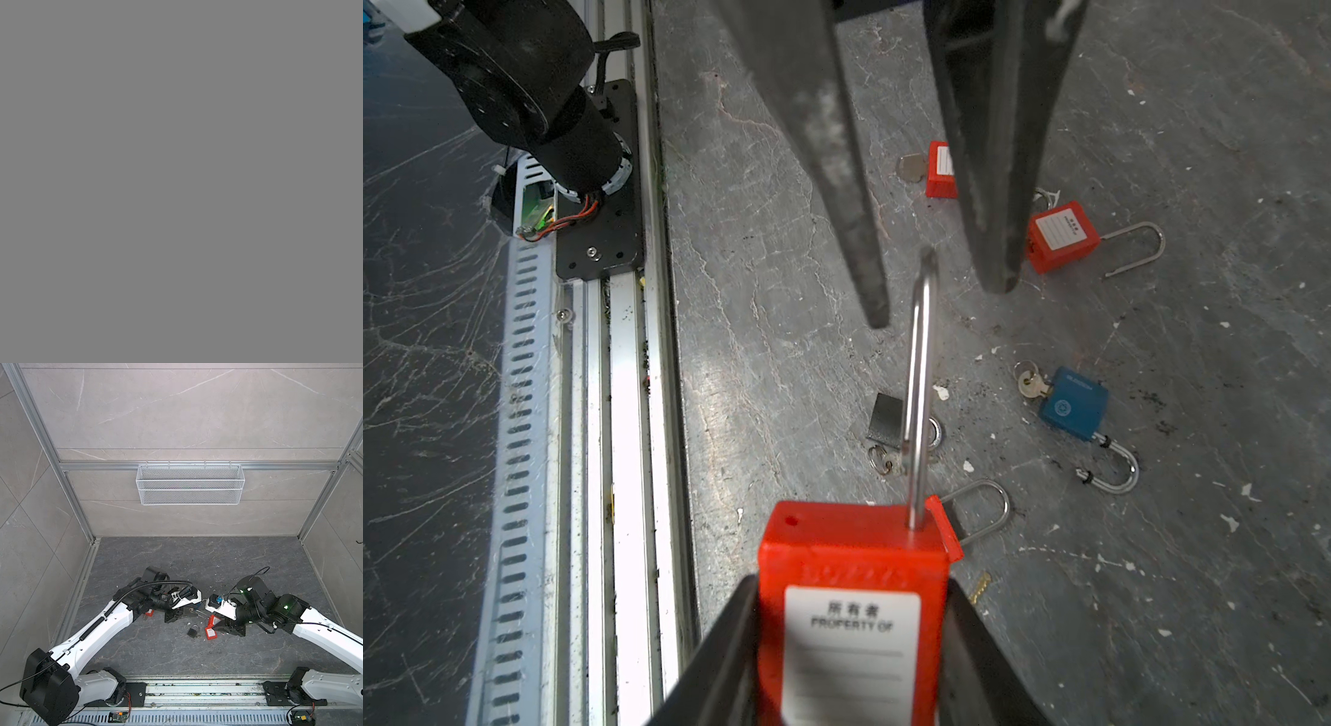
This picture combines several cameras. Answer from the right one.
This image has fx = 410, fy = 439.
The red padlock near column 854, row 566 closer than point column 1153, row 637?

yep

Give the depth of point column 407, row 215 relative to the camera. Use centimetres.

I'd estimate 37.6 centimetres.

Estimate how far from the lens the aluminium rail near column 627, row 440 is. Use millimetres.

304 millimetres.

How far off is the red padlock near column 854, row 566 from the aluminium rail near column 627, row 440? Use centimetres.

About 27.7 centimetres, straight-line.

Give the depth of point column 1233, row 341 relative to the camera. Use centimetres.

Around 29.9 centimetres.

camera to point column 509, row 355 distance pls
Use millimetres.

Roughly 327 millimetres.

